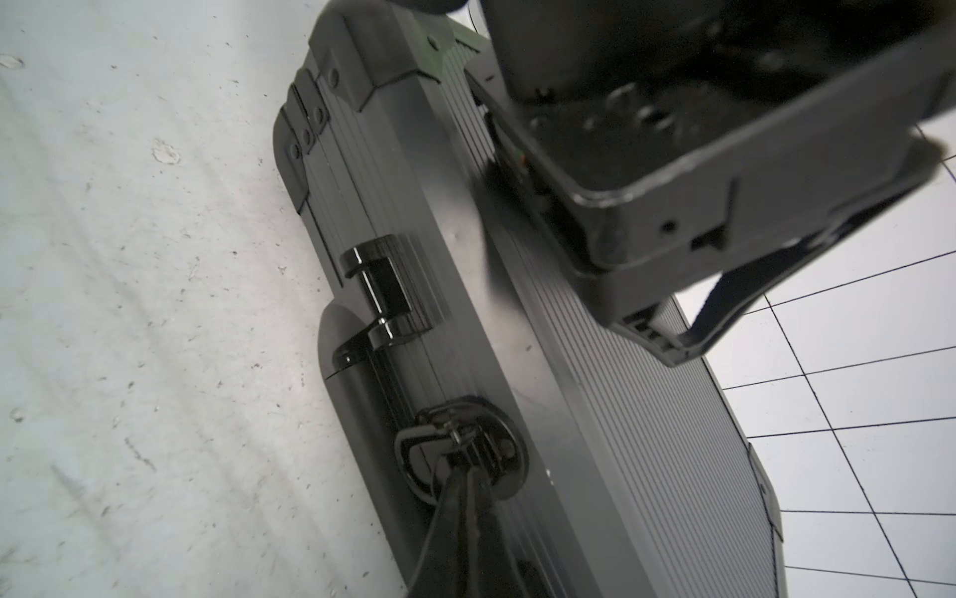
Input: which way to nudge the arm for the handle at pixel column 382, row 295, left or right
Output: left
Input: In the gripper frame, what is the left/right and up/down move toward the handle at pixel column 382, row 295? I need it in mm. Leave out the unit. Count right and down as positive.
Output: [-30, -38]
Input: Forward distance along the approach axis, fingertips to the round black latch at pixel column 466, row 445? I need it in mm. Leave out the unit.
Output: 9
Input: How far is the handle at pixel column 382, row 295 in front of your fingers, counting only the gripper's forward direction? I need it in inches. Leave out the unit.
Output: 1.5
